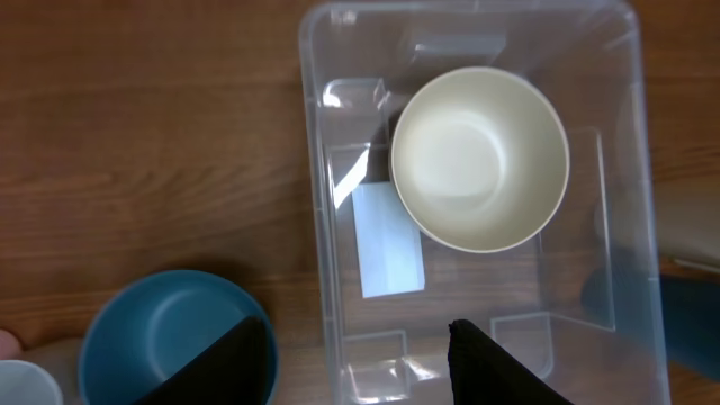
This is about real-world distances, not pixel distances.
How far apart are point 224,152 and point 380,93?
182 mm

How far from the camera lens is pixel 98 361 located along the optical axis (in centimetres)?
32.1

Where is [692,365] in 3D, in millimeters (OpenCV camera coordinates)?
(307, 149, 336)

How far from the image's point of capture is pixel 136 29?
382mm

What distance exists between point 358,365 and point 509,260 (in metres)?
0.210

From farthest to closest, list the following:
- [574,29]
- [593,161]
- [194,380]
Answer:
[593,161] > [574,29] > [194,380]

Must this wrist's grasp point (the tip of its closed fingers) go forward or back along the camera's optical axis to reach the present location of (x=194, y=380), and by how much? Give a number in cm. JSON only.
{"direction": "back", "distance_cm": 3.4}

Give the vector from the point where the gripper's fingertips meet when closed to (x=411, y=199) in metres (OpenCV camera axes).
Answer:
(0.053, -0.038, 0.290)

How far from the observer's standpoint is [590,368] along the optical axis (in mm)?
382

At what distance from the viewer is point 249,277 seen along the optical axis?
392 mm

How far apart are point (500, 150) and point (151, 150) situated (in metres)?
0.376

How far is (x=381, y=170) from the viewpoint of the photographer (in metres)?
0.409

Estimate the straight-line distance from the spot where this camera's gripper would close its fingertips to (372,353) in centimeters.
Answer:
33.8

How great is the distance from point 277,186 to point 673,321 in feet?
1.362

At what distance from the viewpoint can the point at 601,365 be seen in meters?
0.365

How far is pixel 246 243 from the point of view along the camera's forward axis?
0.392 m

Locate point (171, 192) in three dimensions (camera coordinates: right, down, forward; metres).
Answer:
(-0.201, -0.012, 0.383)

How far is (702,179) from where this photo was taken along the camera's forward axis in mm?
457

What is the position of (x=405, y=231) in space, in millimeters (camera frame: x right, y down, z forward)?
(49, 30, 410)

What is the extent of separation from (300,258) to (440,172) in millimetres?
180

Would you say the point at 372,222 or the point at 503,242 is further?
the point at 372,222

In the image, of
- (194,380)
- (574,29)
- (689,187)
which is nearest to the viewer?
(194,380)

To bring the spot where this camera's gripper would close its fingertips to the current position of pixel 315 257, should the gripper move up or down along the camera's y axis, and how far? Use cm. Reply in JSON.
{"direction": "down", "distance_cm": 2.4}

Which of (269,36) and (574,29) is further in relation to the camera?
(269,36)

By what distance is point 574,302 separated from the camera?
0.401 metres

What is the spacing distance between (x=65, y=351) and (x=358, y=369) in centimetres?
28.4
